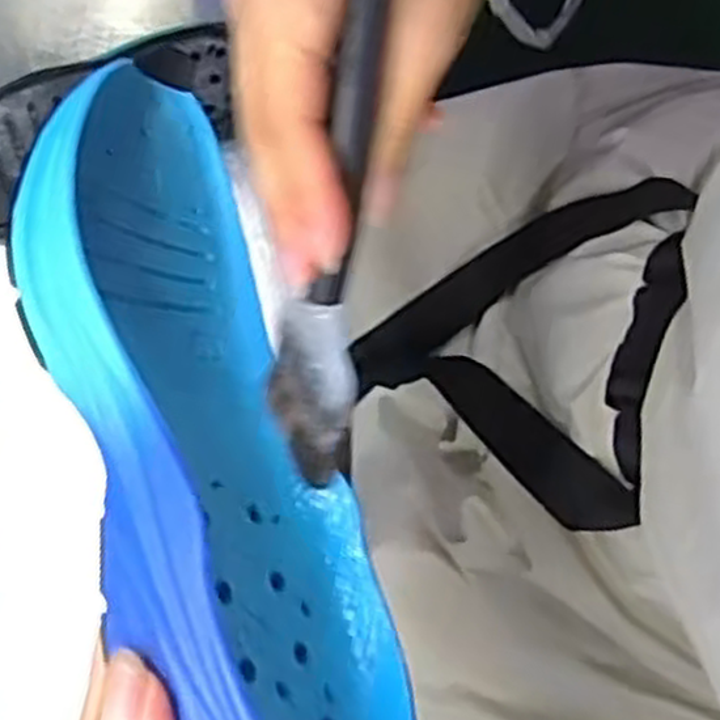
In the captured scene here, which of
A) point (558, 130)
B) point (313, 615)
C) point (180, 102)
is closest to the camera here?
point (313, 615)

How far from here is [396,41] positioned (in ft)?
0.84

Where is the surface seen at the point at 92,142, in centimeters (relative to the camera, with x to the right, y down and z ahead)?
(-8.6, -7.0, 30.2)

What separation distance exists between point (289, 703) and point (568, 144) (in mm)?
379

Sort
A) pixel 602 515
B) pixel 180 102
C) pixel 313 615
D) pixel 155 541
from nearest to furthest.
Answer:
1. pixel 155 541
2. pixel 313 615
3. pixel 180 102
4. pixel 602 515

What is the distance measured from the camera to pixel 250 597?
274 millimetres

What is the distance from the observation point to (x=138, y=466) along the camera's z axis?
0.26 metres

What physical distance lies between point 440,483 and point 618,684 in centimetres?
14.1

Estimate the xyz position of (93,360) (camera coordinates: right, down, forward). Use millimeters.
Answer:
(-71, -1, 262)

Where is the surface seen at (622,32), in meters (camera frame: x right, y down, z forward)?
(0.176, -0.219, 0.628)

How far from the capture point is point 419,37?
261 millimetres

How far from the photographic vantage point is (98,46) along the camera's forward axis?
577 millimetres

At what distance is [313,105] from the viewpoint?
0.823ft

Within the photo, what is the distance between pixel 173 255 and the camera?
0.33 meters

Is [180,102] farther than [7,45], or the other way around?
[7,45]

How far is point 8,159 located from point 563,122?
32.9cm

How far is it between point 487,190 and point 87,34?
26.5 cm

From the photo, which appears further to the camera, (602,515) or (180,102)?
(602,515)

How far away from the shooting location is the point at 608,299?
1.499 feet

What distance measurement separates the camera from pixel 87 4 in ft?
1.89

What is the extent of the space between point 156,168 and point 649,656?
1.131 ft

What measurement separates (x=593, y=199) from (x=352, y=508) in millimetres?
261

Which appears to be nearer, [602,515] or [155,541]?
[155,541]
